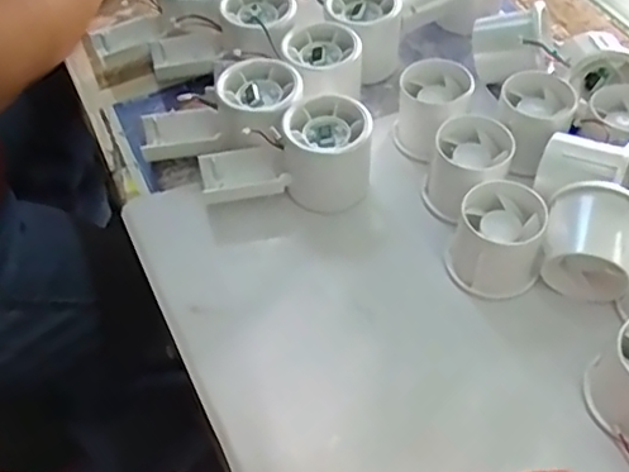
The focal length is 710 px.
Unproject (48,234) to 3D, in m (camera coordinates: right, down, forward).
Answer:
(-0.275, -0.001, 0.743)

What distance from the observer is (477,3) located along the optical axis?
0.58m

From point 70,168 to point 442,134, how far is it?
686 millimetres

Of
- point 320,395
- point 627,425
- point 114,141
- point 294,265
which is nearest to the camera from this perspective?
point 627,425

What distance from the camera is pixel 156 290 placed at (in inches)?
17.50

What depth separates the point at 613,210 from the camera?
1.364 feet

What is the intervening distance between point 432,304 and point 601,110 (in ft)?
0.61

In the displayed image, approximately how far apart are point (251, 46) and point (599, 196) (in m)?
0.26

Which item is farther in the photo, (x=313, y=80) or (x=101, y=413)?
(x=101, y=413)

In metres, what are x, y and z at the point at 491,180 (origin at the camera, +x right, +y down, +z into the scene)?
(0.110, -0.035, 0.436)

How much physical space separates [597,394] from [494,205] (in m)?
0.12

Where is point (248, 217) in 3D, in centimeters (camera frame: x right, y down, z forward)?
(-4.5, -1.3, 48.2)

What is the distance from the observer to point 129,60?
22.39 inches

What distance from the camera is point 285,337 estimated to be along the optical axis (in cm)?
42.9

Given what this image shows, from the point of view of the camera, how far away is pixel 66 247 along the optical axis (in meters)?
0.74

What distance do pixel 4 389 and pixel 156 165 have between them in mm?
336

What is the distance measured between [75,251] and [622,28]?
57.0 centimetres

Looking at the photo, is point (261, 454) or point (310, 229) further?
point (310, 229)

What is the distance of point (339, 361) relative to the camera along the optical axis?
41.7cm

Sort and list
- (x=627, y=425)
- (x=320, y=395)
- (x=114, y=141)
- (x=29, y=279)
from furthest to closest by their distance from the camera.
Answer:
(x=29, y=279) → (x=114, y=141) → (x=320, y=395) → (x=627, y=425)

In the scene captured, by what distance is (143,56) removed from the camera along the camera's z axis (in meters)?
0.57

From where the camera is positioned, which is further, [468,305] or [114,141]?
[114,141]

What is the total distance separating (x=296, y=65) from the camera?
0.50 metres
